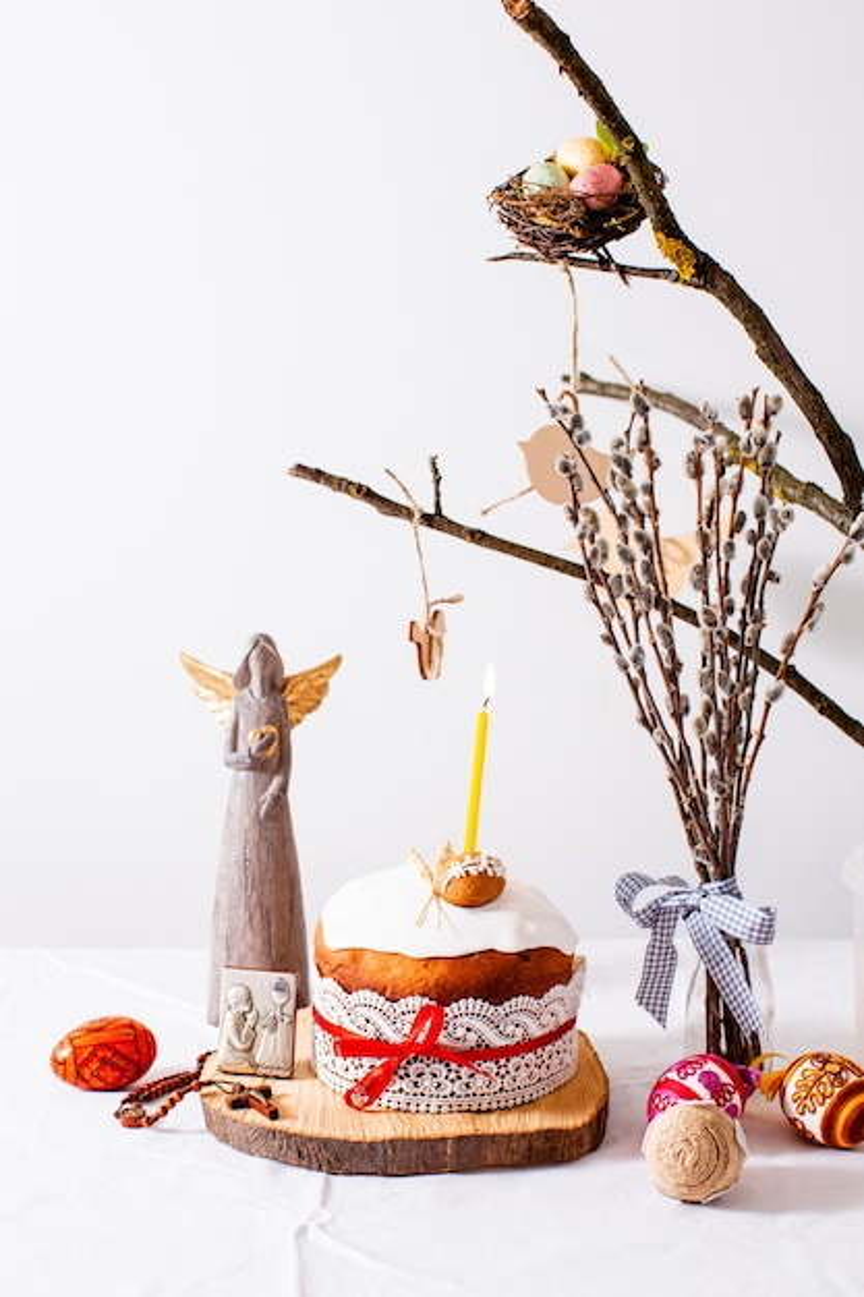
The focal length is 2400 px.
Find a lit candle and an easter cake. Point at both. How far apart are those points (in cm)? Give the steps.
Lit candle: pixel (479, 765), depth ≈ 134.9 cm
Easter cake: pixel (444, 989), depth ≈ 129.3 cm
Gap in the image plane ≈ 12.0 cm
Depth gap = 134.9 - 129.3 = 5.6 cm
Distance = sqrt(gap in the image plane^2 + depth gap^2) = sqrt(12.0^2 + 5.6^2) = 13.2 cm
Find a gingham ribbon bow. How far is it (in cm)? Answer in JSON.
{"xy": [705, 937], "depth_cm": 135.5}
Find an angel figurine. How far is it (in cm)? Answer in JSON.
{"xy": [260, 813], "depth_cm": 144.9}
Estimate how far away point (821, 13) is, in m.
1.685
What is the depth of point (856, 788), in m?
1.775
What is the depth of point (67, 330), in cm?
171.8
